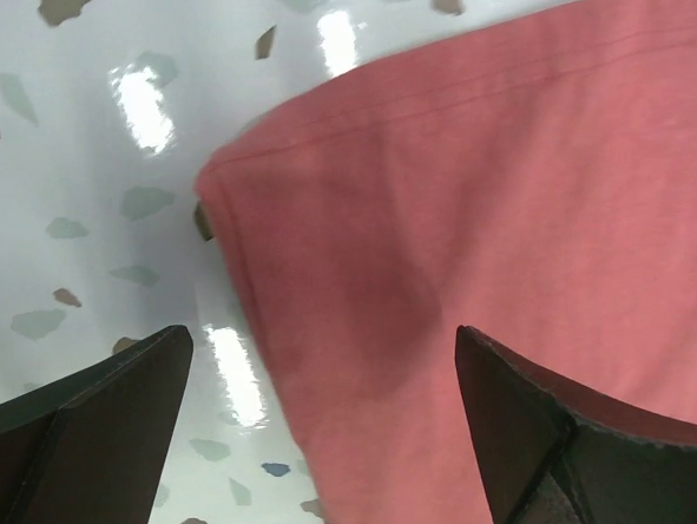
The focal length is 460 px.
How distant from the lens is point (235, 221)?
150 mm

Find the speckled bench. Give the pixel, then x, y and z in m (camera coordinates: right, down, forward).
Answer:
[79, 151], at (-0.081, -0.033, 0.137)

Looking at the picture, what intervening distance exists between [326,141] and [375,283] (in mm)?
53

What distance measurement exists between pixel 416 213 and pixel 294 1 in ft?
0.251

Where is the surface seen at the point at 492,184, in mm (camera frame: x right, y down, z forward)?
(51, -27, 162)

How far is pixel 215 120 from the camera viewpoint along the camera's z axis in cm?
14.1

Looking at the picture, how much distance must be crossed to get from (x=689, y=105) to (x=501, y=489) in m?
0.154

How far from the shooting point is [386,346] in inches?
6.81

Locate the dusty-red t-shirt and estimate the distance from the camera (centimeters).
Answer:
[492, 210], 16.5 centimeters

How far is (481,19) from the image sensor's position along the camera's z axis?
5.74 inches

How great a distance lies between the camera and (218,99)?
5.48 inches

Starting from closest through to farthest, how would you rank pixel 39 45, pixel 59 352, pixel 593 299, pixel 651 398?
pixel 39 45, pixel 59 352, pixel 593 299, pixel 651 398

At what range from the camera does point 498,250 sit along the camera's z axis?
0.170 meters

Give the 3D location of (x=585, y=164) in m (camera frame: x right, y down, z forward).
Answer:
(0.086, -0.035, 0.166)

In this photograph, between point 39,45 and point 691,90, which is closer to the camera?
point 39,45

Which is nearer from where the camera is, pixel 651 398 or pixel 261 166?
pixel 261 166

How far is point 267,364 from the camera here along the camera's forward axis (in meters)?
0.167

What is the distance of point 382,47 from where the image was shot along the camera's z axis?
143 mm

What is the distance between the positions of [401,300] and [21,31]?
5.58 inches
